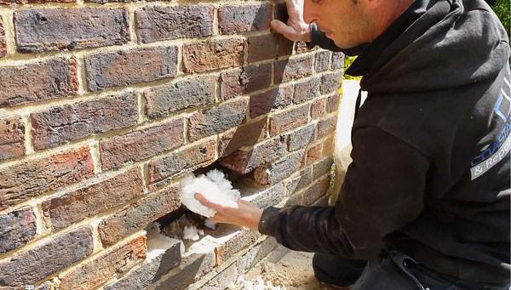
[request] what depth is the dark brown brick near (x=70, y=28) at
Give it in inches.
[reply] 46.1 in
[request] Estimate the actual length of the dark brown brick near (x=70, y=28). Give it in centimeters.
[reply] 19.5 cm
